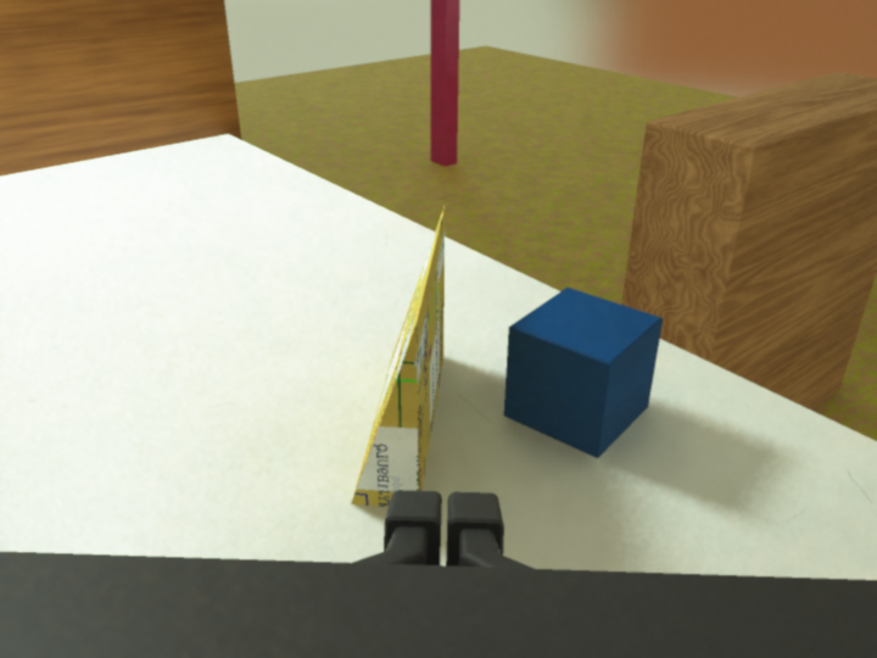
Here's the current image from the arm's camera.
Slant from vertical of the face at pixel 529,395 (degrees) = 0
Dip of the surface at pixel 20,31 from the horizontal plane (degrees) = 90
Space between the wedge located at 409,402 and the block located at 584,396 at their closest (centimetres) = 2.9
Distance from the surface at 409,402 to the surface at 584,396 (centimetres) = 7.4
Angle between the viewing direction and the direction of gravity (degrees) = 60
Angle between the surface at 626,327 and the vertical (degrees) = 90
